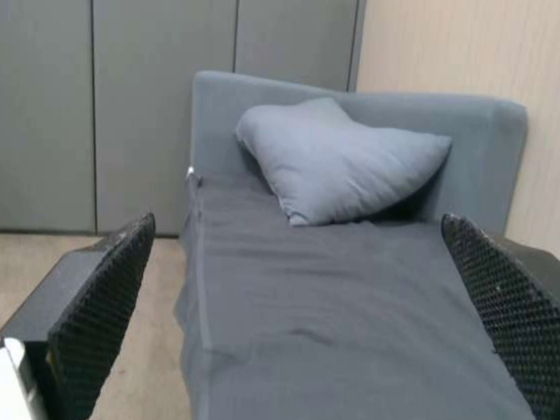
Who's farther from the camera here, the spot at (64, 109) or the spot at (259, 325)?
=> spot at (64, 109)
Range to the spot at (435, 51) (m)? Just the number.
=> 1.14
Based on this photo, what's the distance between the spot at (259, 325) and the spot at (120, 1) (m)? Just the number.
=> 1.27
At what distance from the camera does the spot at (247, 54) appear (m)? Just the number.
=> 1.46
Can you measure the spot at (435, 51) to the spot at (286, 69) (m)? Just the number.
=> 0.64
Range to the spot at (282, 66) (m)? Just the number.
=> 1.51
